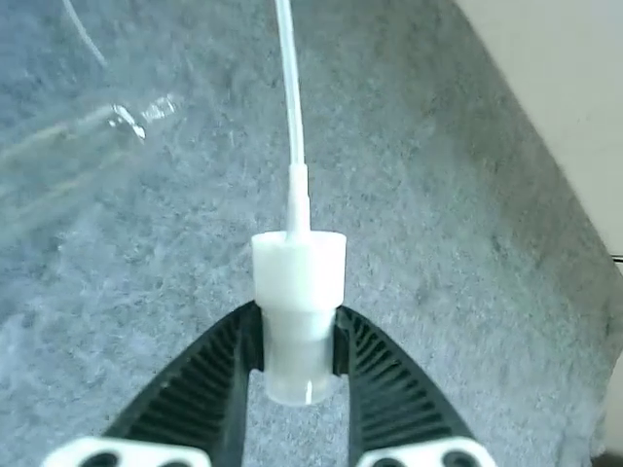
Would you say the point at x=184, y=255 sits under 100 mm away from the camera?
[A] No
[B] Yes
A
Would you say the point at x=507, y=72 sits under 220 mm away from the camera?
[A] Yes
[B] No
B
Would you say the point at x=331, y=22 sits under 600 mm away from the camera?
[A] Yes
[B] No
A
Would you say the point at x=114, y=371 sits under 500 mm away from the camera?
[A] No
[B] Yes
B
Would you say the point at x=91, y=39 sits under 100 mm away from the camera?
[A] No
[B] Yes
A
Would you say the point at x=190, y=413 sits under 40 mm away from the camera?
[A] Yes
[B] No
B
